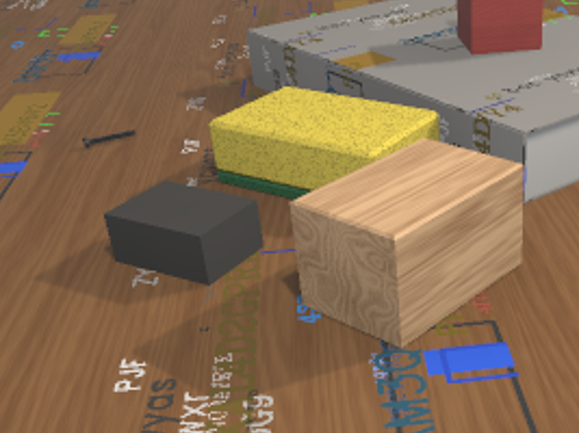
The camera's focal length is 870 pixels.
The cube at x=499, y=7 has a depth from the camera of 46.3 cm.
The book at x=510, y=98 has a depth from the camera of 40.5 cm.
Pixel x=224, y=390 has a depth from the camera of 28.2 cm.
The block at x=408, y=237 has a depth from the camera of 27.6 cm.
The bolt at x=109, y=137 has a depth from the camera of 49.6 cm.
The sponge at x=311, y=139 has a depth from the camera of 38.9 cm.
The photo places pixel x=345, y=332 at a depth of 30.4 cm.
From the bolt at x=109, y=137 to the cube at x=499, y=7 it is 22.0 cm.
